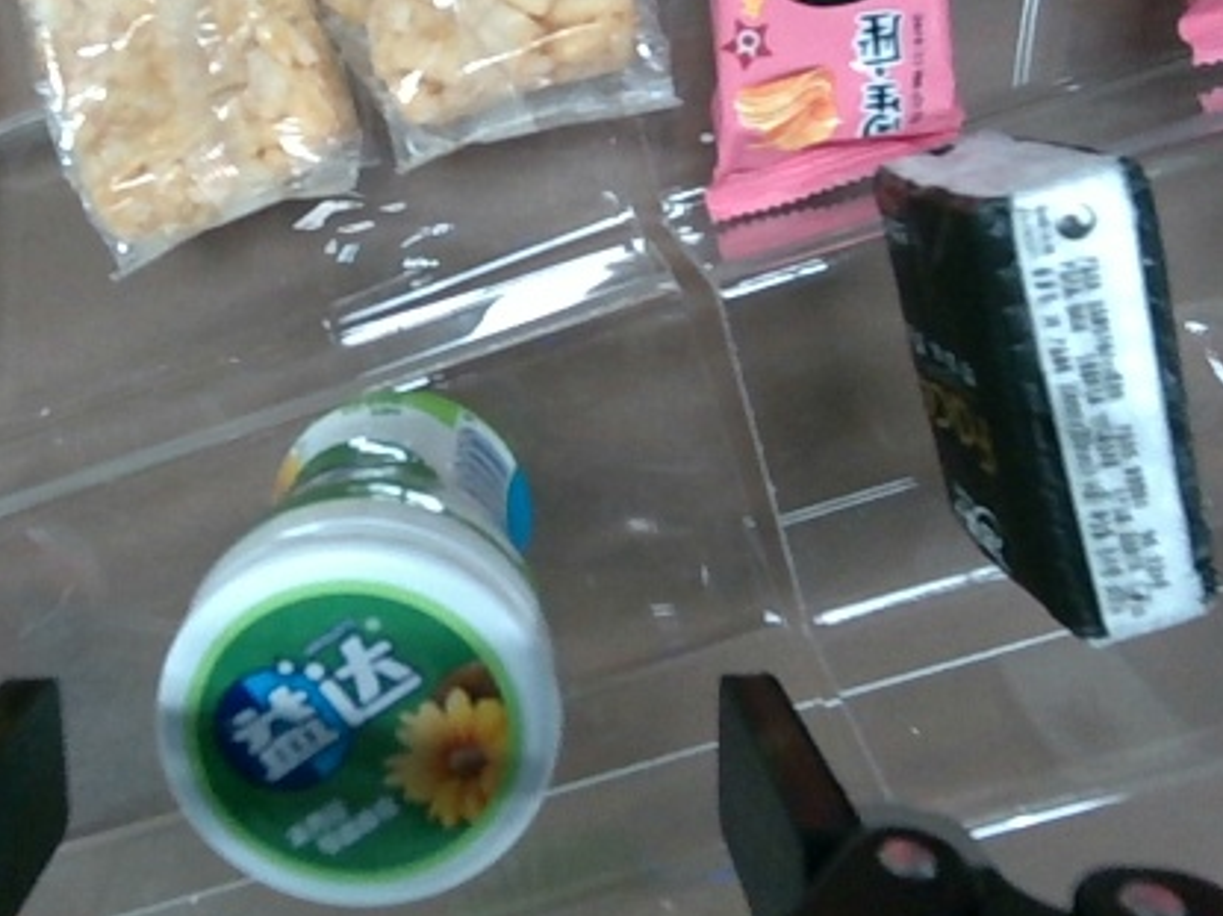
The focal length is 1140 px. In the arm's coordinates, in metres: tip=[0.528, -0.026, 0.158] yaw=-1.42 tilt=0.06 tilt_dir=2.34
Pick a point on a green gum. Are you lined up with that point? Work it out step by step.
Green gum: at (363, 696)
Spot straight below the gripper: (401, 689)
Offset right in the picture ~ -0.005 m
Offset up in the picture ~ 0.001 m
Picture right, in the arm's axes = (cos(yaw), sin(yaw)) = (cos(-1.42), sin(-1.42)) = (0.150, -0.989)
Picture up, in the arm's axes = (-sin(yaw), cos(yaw)) = (0.989, 0.150)
Move = offset right * picture right + offset up * picture up = -0.005 * (0.150, -0.989) + 0.001 * (0.989, 0.150) = (0.000, 0.005) m
Target = tip + move = (0.528, -0.026) + (0.000, 0.005) = (0.528, -0.021) m
Length of the move = sqrt(0.000**2 + 0.005**2) = 0.005 m
Lined up (within 0.02 m)? 0.005 < 0.02, so yes
